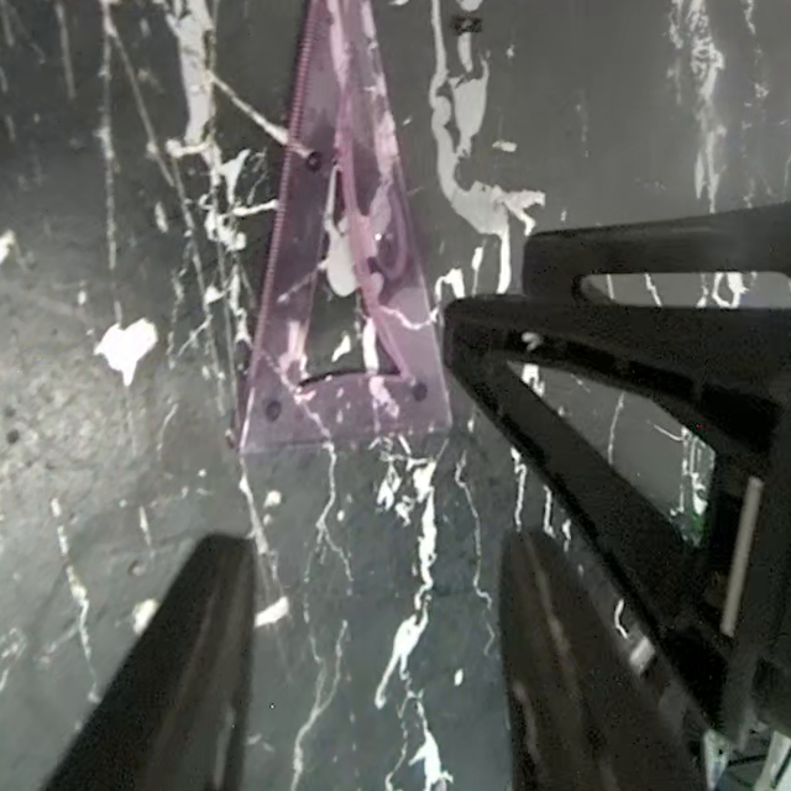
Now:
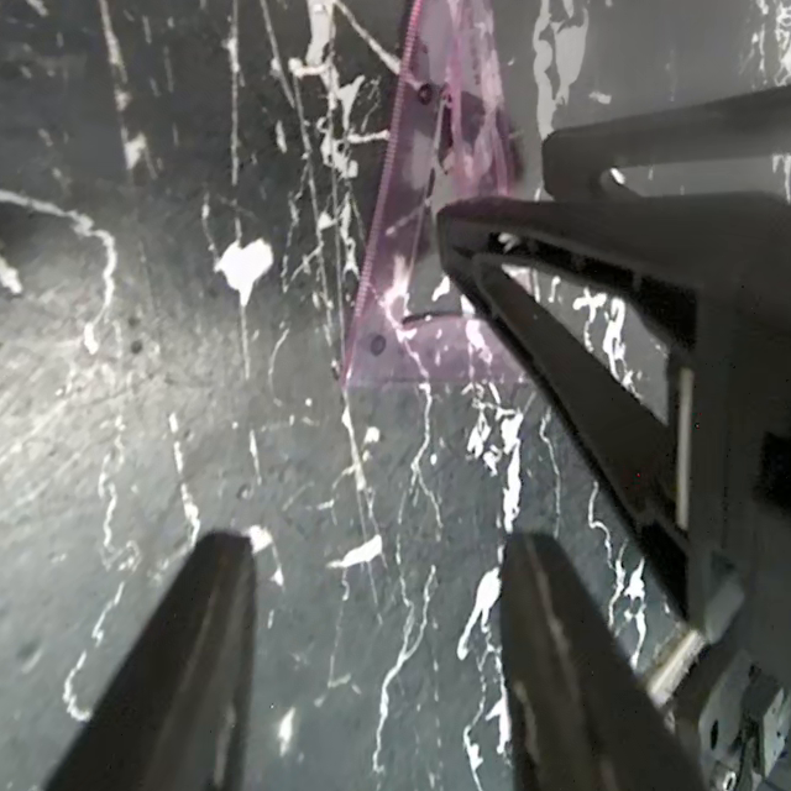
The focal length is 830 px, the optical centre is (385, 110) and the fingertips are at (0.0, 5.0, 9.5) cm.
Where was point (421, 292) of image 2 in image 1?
[320, 353]
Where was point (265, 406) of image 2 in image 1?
[155, 481]
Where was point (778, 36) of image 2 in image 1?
[694, 68]
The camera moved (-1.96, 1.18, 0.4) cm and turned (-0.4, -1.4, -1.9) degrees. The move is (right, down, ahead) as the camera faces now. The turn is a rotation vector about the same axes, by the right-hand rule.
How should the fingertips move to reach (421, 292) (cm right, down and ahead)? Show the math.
In image 1: (320, 353)
Lens distortion: small
Without the rotation = (320, 353) rotated by (0.4, 1.4, 1.9) degrees = (333, 344)
Disparity in x = 333 - 421 = -88 px
Pixels from centre = 333 - 385 = -52 px
Depth = (focal length * move right - pixels from centre * move ahead) / disparity = (830 * (-1.96) - (-52) * 0.4) / (-88) = (-1626.8 - (-20.8)) / (-88) = -1606 / (-88) = 18.2 cm
Right of the camera ~ 0.8 cm
Down from the camera ~ 3.8 cm
Offset = (right, down, depth) - fingertips = (0.8, 3.8, 18.2) - (0.0, 5.0, 9.5) = (0.8, -1.2, 8.7) cm
Would the fingertips close on that exact spot? no
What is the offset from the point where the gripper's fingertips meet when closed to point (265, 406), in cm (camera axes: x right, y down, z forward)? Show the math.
In image 1: (155, 481)
Lens distortion: small
Without the rotation = (155, 481) rotated by (0.4, 1.4, 1.9) degrees = (165, 464)
Disparity in x = 165 - 265 = -100 px
Pixels from centre = 165 - 385 = -220 px
Depth = (focal length * move right - pixels from centre * move ahead) / disparity = (830 * (-1.96) - (-220) * 0.4) / (-100) = (-1626.8 - (-88)) / (-100) = -1538.8 / (-100) = 15.4 cm
Right of the camera ~ -2.2 cm
Down from the camera ~ 5.1 cm
Offset = (right, down, depth) - fingertips = (-2.2, 5.1, 15.4) - (0.0, 5.0, 9.5) = (-2.2, 0.1, 5.9) cm
Would the fingertips close on that exact spot? no
